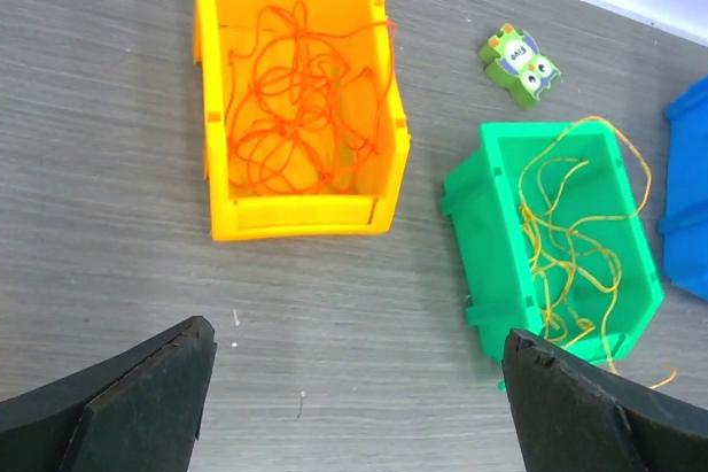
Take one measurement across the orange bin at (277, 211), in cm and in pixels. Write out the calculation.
Actual span ≈ 12.2 cm
Edges: (204, 120), (403, 111)
Apparent span = √((403 - 204)² + (120 - 111)²) = 199 px
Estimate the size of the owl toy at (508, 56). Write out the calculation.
Actual span ≈ 6.6 cm
Edges: (490, 38), (542, 90)
Apparent span = √((542 - 490)² + (90 - 38)²) = 74 px
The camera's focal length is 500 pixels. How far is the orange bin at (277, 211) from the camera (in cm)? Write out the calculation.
Depth = focal length · actual span / apparent span = 500 · 12.2 / 199 = 30.7 cm
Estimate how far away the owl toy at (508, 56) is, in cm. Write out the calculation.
Depth = focal length · actual span / apparent span = 500 · 6.6 / 74 = 44.6 cm
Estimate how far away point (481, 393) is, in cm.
37.9
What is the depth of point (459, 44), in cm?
44.7
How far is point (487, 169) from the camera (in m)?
0.332
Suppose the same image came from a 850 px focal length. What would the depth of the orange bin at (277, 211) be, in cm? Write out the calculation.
Depth = focal length · actual span / apparent span = 850 · 12.2 / 199 = 52.1 cm
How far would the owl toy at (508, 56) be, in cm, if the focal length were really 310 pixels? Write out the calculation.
Depth = focal length · actual span / apparent span = 310 · 6.6 / 74 = 27.6 cm
